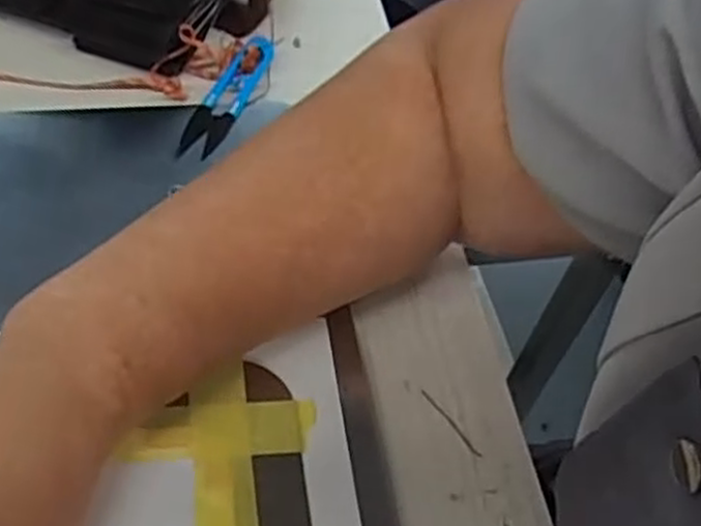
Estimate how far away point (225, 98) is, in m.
0.46
